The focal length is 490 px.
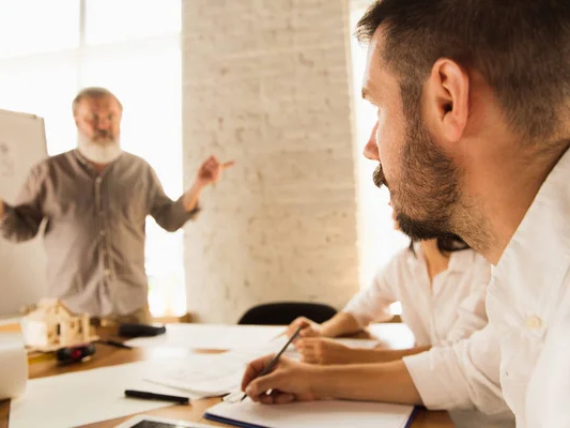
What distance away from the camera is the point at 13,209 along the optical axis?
1.91 m

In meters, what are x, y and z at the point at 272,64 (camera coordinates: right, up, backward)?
(-0.07, 0.83, -2.74)

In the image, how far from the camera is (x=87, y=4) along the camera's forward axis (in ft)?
10.7

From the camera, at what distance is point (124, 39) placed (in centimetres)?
313

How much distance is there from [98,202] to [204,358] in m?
1.38

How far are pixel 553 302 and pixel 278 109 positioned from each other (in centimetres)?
236

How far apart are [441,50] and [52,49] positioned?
11.1 ft

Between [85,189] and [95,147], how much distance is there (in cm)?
23

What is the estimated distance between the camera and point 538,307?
0.49m

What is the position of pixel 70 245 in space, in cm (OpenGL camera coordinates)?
(-94, -14, -217)

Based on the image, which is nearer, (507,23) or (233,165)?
(507,23)

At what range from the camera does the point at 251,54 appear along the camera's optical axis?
109 inches

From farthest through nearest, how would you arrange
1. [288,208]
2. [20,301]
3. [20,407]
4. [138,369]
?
1. [288,208]
2. [20,301]
3. [138,369]
4. [20,407]

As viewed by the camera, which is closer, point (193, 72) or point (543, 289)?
point (543, 289)

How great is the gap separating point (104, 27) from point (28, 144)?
1.30 metres

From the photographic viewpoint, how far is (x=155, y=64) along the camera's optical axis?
304 cm

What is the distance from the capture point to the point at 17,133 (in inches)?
86.2

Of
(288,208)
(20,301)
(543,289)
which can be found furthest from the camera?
(288,208)

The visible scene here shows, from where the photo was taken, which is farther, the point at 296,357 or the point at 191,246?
the point at 191,246

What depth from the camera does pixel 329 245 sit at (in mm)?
2616

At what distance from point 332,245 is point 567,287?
2158 mm

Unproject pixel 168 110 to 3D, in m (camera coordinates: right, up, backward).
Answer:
(-0.70, 0.62, -2.98)

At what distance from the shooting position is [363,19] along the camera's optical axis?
2.24 feet
